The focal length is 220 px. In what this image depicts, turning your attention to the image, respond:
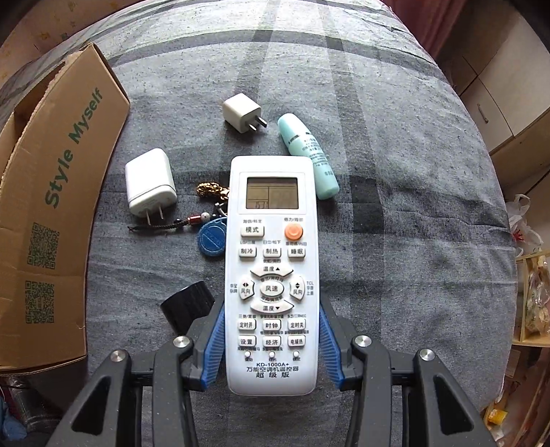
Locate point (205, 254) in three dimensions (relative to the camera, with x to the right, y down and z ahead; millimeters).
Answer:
(-54, 23, 166)

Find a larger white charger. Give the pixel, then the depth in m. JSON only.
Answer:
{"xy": [150, 182], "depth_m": 0.162}

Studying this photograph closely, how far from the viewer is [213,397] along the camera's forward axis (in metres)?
0.129

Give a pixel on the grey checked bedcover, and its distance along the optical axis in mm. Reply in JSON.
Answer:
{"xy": [404, 207], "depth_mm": 181}

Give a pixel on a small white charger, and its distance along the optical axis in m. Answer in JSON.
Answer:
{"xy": [241, 113], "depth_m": 0.186}

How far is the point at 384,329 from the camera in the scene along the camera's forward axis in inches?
5.83

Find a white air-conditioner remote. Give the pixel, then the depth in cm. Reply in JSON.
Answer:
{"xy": [273, 214], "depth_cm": 11.4}

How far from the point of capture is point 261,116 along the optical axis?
213 mm

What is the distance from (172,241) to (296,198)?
4.35 inches

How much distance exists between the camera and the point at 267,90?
221mm

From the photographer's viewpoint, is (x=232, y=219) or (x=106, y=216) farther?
(x=106, y=216)

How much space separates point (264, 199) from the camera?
11.7 centimetres

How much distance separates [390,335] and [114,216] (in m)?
0.267

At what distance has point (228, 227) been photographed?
0.368 ft

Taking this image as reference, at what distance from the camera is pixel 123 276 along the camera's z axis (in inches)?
6.16

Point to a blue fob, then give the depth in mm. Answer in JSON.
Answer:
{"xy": [211, 236], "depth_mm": 167}

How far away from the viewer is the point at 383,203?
18.2 centimetres

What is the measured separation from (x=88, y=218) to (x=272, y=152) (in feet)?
0.618

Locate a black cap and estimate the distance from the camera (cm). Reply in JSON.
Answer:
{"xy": [188, 305], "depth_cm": 12.9}

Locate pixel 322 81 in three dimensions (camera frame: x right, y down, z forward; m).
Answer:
(0.058, -0.175, 0.230)

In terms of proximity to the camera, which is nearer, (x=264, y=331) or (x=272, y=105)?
(x=264, y=331)

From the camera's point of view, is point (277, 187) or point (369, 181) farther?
point (369, 181)

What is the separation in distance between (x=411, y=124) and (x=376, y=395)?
0.276 meters
